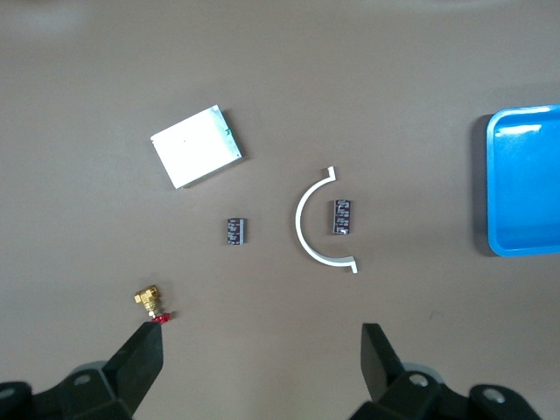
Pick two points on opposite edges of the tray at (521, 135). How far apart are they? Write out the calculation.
True span ≈ 26.0 cm
Edges: (523, 108), (523, 255)
Apparent span = 255 − 108 = 147 px
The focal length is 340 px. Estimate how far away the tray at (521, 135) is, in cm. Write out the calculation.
Distance from the camera = focal length × true span / apparent span = 340 × 26.0 / 147 = 60.1 cm
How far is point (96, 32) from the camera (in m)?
0.601
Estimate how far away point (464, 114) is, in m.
0.616
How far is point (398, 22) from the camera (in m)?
0.598
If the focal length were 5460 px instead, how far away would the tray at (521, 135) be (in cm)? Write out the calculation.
Distance from the camera = focal length × true span / apparent span = 5460 × 26.0 / 147 = 965.7 cm
